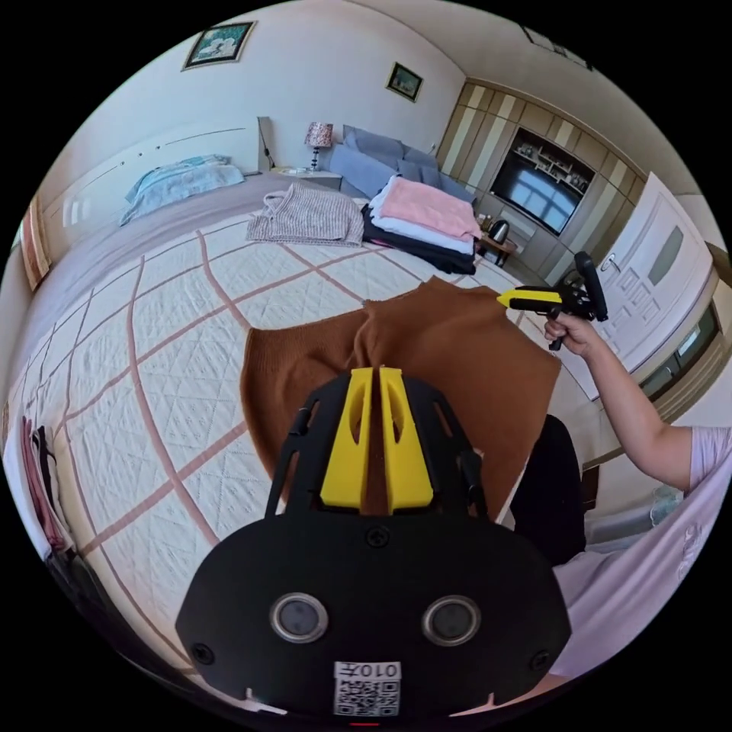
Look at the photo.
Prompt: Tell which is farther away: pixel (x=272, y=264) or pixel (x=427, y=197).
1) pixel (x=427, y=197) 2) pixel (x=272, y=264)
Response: 1)

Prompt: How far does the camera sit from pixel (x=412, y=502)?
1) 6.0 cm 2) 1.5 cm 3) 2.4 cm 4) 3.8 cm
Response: 1)

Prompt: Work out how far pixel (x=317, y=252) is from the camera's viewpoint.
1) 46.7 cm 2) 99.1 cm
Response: 1)

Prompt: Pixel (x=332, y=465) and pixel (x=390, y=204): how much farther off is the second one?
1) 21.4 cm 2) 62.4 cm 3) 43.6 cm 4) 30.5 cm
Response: 3)

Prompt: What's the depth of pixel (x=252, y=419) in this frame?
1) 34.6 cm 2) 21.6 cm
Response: 2)

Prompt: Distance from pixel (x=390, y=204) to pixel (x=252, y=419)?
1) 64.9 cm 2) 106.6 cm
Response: 1)

